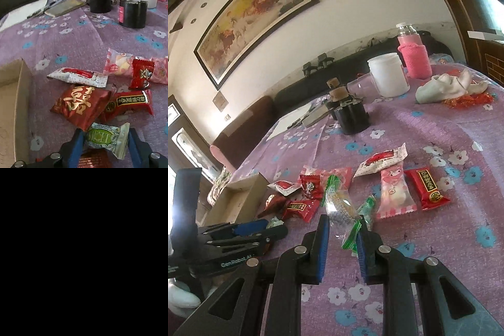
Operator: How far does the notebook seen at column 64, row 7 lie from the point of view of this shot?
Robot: 0.337 metres.
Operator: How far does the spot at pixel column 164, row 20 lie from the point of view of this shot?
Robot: 0.225 metres.
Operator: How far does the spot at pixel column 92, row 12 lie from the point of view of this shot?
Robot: 0.299 metres.
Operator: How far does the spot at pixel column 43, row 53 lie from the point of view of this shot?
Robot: 0.215 metres.
